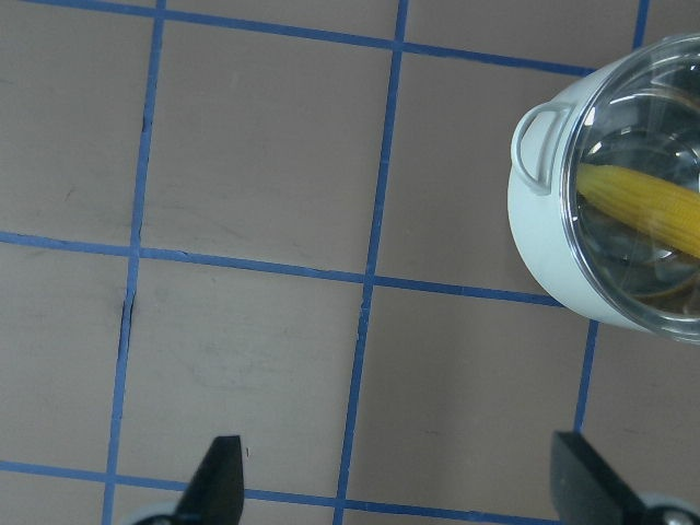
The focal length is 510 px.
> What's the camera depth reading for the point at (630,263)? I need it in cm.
47.0 cm
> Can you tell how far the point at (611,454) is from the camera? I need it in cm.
53.7 cm
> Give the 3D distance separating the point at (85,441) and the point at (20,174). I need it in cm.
27.9 cm
